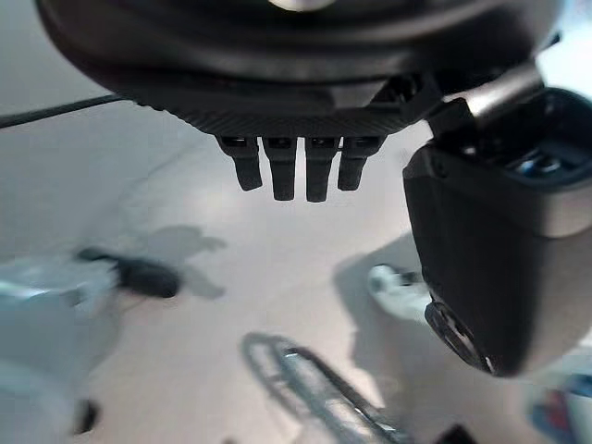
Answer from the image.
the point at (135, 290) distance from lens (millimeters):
574
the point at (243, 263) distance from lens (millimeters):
625
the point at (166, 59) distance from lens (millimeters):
44
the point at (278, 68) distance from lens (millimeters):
45
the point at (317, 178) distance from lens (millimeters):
173
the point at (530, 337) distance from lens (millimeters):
63
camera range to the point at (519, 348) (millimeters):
67
